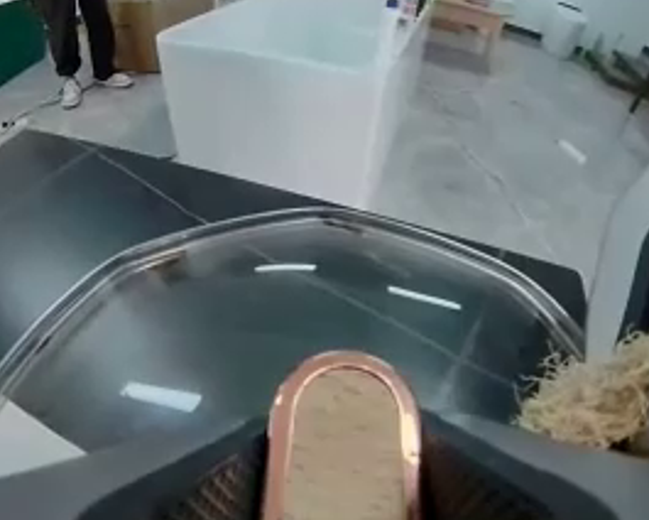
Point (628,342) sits 10.6 cm from the camera.
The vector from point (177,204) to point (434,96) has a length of 221.5 cm.
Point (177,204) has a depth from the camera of 22.4 cm.
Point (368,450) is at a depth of 8.3 cm.
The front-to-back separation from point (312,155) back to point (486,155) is 55.8 cm.
